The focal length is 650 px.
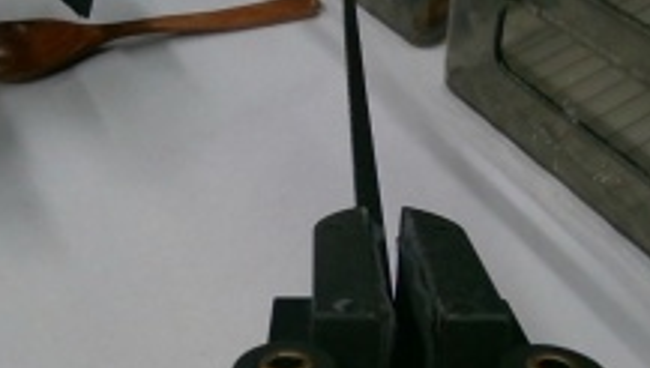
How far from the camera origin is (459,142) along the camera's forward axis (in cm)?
26.6

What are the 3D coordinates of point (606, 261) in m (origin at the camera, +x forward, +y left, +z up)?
(0.223, -0.096, -0.027)

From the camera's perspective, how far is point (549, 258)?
226 mm

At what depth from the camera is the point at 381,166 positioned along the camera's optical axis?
262mm

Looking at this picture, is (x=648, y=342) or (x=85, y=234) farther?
(x=85, y=234)

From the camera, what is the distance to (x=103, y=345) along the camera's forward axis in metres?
0.220

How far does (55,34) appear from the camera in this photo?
1.063 ft

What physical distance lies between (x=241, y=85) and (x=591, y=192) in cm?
15.9

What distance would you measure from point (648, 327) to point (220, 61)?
0.713 feet

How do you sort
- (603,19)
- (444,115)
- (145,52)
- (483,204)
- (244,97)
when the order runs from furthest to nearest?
(145,52) > (244,97) > (444,115) > (483,204) > (603,19)

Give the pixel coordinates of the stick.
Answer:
[360, 124]

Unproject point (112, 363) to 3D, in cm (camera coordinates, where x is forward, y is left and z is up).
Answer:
(21.5, 7.2, -6.1)

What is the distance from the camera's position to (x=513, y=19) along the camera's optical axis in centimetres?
23.0

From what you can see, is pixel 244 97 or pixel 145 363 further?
pixel 244 97

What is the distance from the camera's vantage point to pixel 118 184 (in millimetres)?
271

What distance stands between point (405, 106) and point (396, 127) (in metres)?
0.013

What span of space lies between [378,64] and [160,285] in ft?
0.471

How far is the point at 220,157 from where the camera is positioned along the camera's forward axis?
0.903 feet

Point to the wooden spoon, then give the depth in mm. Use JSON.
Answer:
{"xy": [94, 37], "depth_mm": 321}
